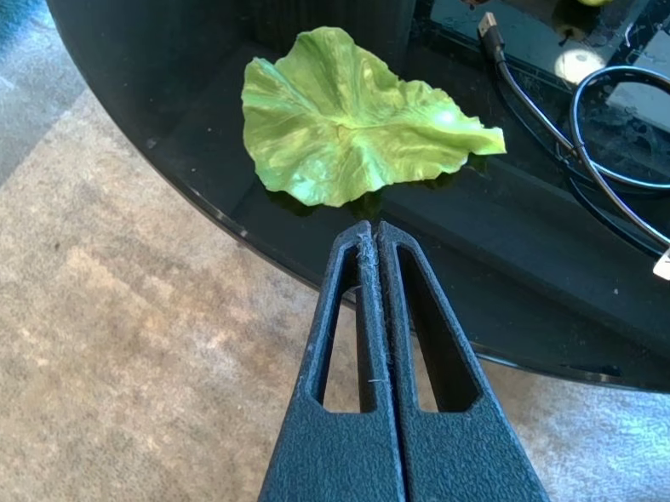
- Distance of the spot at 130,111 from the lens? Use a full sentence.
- In this image, the depth of the spot at 130,111 is roughly 36.3 cm.
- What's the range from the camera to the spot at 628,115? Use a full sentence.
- The distance between the camera and the spot at 628,115 comes out to 35.9 cm.
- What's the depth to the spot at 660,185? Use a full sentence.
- Seen from the camera, the spot at 660,185 lies at a depth of 33.5 cm.
